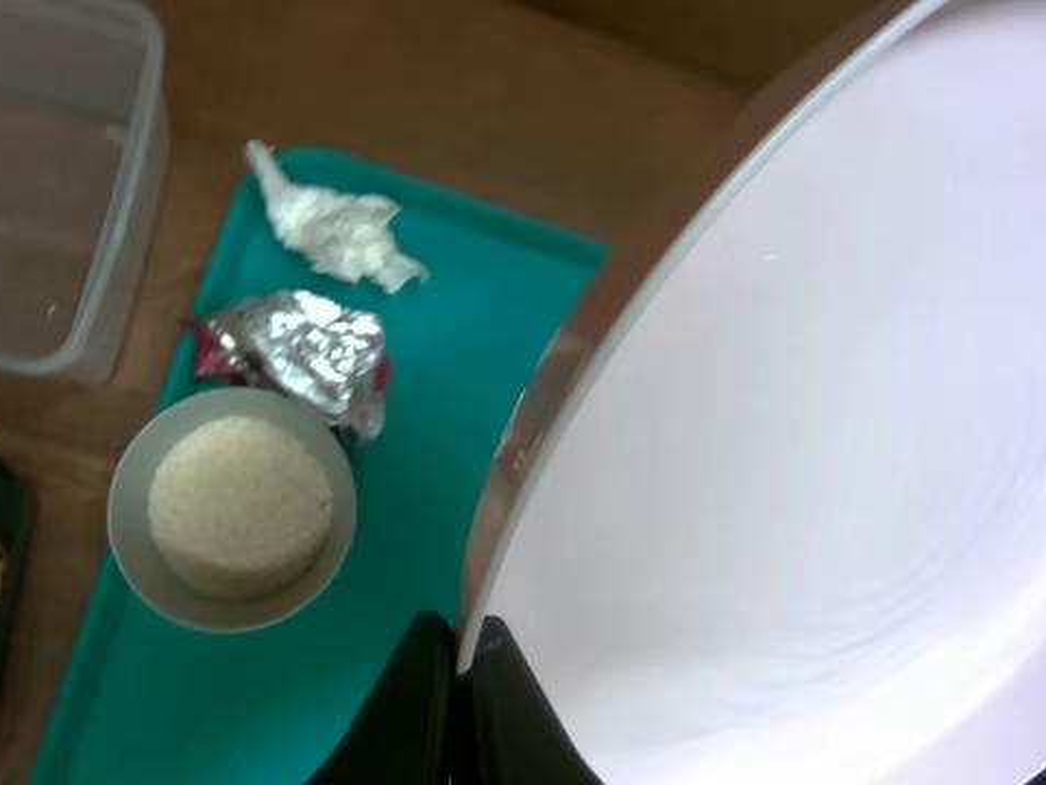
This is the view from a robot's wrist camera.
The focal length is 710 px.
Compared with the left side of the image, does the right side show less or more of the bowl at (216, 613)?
less

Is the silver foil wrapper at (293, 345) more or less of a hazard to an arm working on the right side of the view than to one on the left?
less

